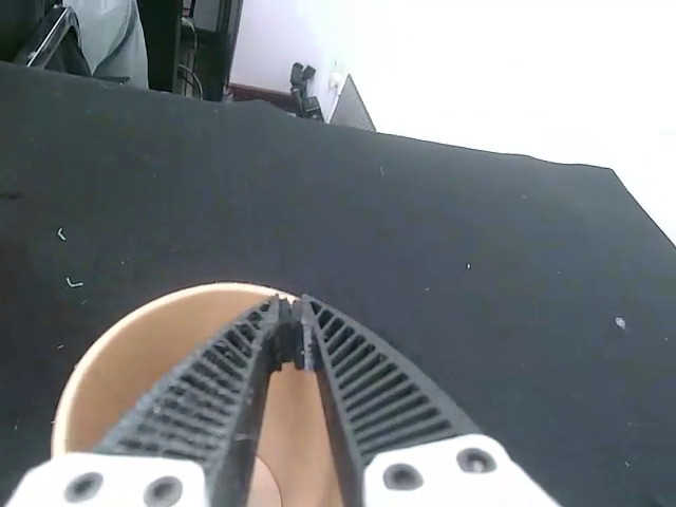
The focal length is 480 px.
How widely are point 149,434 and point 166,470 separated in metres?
0.013

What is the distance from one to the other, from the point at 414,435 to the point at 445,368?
0.191m

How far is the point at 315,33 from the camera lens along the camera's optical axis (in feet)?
5.027

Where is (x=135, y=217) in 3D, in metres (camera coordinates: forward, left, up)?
(0.286, 0.116, 0.018)

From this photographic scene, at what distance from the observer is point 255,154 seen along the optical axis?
0.359 meters

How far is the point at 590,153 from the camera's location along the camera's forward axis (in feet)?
1.923

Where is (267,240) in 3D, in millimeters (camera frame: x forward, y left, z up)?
(301, 40, 4)

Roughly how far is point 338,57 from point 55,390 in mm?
1294

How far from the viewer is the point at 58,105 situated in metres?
0.338

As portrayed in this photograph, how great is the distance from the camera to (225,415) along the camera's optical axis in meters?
0.091

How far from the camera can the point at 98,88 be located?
0.364 m

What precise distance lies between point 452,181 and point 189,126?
216 mm

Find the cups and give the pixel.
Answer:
(128, 360)

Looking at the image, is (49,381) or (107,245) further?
(107,245)

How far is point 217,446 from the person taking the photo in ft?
0.277

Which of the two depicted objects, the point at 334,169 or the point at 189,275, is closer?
the point at 189,275

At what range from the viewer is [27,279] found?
23.9cm

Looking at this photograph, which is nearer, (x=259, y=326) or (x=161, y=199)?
(x=259, y=326)
